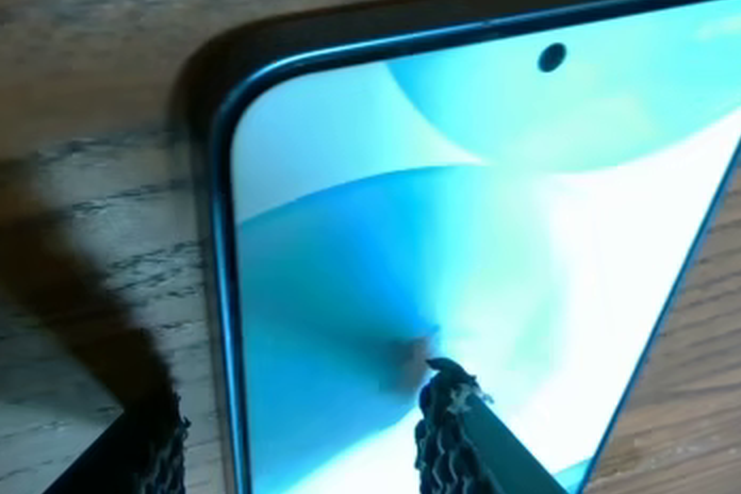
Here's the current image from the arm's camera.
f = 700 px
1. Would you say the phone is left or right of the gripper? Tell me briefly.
Hmm, right.
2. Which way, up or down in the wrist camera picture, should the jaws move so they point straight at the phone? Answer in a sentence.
Head up to aim at the phone.
